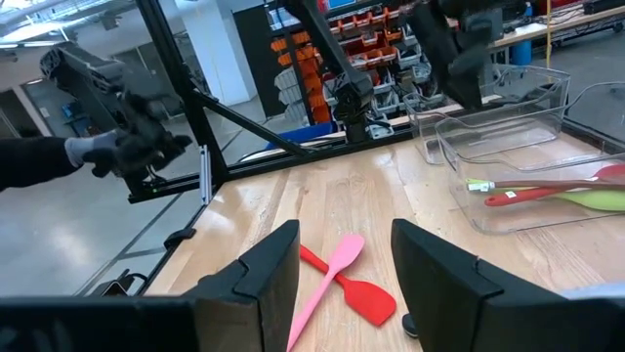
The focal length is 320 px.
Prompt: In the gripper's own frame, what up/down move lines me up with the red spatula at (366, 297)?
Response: Down: 19.3 centimeters.

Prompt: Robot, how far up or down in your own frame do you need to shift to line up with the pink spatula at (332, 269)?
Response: Down: 19.0 centimeters.

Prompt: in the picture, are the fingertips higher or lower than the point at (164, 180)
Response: Lower.

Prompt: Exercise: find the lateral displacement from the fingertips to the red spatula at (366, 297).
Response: Right: 4.8 centimeters.

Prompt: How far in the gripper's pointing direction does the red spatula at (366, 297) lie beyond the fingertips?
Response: 18.6 centimeters.

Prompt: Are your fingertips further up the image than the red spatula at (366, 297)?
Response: Yes.

